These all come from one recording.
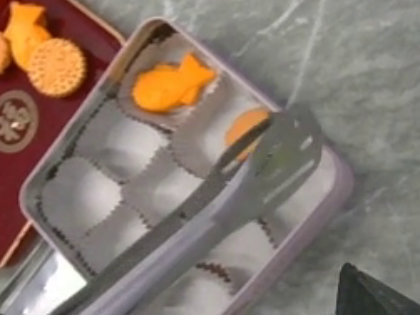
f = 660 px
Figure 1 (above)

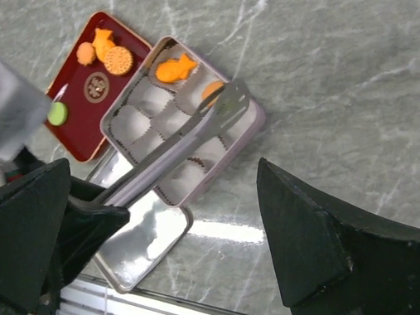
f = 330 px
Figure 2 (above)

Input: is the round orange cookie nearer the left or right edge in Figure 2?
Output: left
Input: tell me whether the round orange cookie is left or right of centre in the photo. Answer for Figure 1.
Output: left
